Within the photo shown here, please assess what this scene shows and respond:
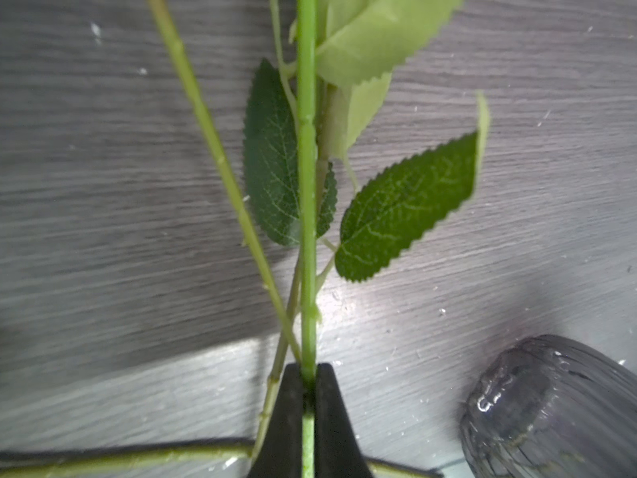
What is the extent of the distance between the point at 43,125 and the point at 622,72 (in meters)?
0.253

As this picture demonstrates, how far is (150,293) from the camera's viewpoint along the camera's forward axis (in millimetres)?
89

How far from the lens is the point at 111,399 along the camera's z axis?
3.69 inches

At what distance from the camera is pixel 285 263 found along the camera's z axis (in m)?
0.104

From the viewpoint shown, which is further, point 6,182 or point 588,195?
point 588,195

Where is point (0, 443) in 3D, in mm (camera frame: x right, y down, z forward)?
(-103, 61, 84)

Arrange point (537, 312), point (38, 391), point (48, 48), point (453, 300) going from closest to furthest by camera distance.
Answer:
point (48, 48) < point (38, 391) < point (453, 300) < point (537, 312)

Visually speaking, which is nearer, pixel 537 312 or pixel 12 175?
pixel 12 175

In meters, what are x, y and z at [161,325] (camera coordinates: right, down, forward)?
(-0.056, 0.028, 0.093)

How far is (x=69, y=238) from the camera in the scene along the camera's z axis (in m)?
0.076

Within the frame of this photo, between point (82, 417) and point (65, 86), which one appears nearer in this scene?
point (65, 86)

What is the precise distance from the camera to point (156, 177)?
0.261 feet

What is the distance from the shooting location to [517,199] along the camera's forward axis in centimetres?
14.3

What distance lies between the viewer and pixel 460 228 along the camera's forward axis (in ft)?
0.438

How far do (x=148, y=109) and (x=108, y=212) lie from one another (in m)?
0.031

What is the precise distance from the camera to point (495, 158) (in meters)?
0.129

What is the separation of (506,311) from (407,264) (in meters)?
0.086

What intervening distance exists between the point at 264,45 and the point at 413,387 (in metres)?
0.167

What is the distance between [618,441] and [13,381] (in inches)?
9.29

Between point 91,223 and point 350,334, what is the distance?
0.348ft

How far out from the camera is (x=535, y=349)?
0.547ft

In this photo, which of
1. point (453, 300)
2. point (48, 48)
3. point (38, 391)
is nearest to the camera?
point (48, 48)

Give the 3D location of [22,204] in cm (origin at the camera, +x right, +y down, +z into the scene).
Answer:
(-8.2, -0.9, 7.0)
